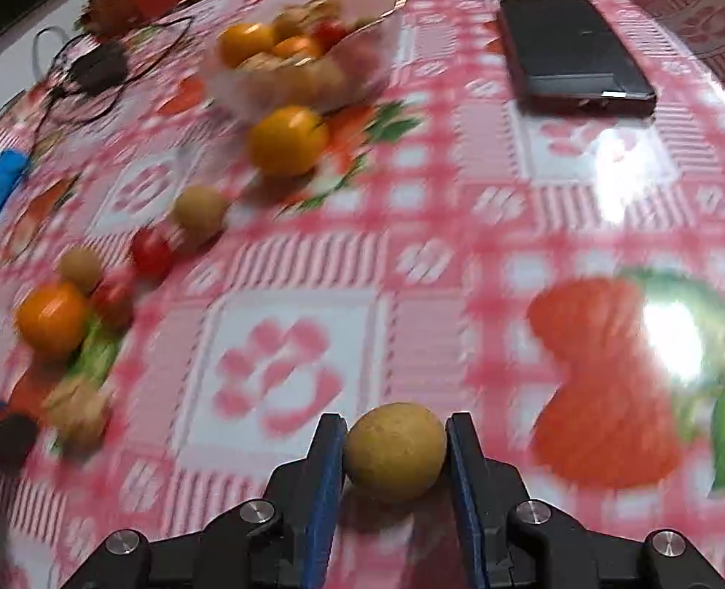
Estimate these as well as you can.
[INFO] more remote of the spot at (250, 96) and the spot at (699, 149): spot at (250, 96)
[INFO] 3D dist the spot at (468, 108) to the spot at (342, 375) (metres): 0.154
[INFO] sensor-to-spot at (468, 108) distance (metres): 0.216
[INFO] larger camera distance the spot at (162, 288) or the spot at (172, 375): spot at (162, 288)
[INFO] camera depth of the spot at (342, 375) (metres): 0.147
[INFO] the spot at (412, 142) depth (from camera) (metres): 0.208
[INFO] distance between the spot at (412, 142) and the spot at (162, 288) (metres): 0.137
